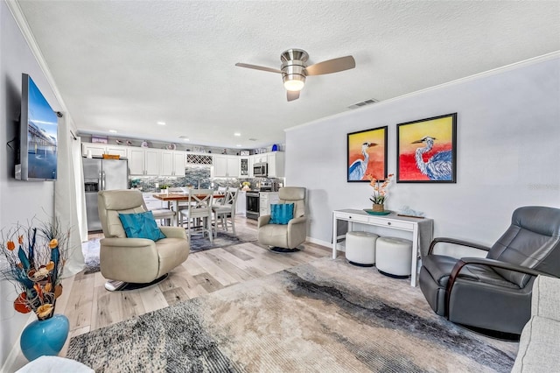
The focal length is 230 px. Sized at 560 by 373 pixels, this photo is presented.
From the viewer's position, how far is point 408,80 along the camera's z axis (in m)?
2.73

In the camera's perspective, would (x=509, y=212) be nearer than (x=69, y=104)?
Yes

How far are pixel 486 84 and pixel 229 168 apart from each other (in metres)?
7.04

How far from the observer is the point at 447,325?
1.94m

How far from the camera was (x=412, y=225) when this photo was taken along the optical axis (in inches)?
107

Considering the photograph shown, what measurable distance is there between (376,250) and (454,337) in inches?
51.4

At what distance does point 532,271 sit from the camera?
5.33ft

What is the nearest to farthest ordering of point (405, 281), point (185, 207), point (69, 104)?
point (405, 281)
point (69, 104)
point (185, 207)

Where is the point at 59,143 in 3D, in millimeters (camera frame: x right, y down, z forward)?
(-2906, -570, 2980)

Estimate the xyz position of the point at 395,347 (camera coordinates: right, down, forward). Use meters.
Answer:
(0.86, 1.19, 1.69)

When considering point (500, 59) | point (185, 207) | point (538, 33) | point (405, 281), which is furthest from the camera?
point (185, 207)

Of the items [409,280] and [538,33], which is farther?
[409,280]

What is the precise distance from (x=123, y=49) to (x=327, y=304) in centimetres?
311

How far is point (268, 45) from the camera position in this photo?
2.01 m

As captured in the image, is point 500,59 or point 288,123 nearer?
point 500,59

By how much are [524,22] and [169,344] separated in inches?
142

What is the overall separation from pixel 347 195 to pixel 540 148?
229 centimetres

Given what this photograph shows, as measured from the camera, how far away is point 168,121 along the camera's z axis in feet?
14.8

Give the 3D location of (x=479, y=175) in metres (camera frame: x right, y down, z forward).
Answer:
(2.31, -0.13, 2.61)

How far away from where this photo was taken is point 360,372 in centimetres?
146

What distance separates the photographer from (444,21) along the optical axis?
1714 mm

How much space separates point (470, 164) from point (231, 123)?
3.97 m

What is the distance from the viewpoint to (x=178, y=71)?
248 centimetres
